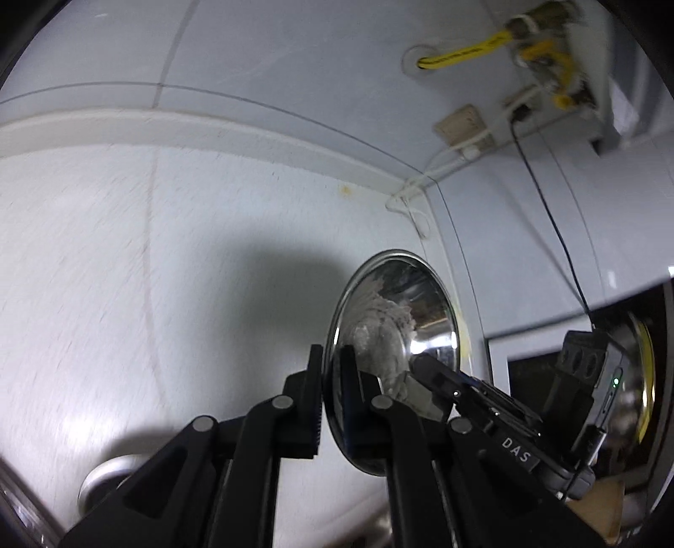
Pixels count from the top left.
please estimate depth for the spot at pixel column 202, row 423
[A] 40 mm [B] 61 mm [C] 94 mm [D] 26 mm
B
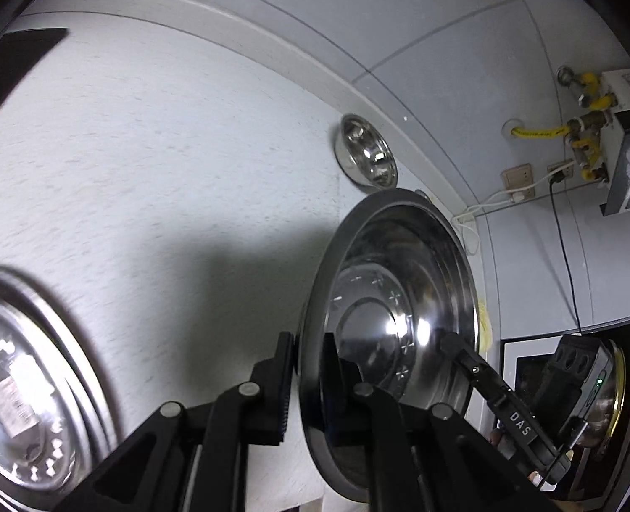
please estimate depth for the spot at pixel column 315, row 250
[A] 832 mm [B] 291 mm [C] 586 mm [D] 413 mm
B
